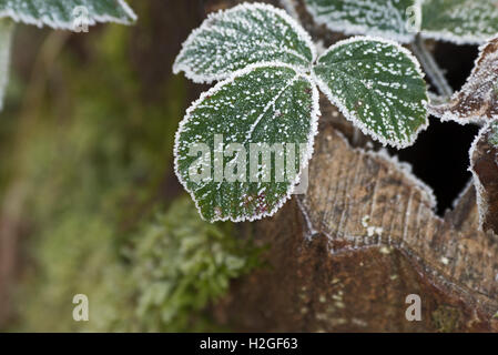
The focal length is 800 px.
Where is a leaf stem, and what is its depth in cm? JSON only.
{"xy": [432, 67], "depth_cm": 32.1}
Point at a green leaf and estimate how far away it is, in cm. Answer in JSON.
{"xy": [249, 128], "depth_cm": 26.7}
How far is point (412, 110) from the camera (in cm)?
27.0
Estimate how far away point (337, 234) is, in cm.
29.4
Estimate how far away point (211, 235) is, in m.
0.348
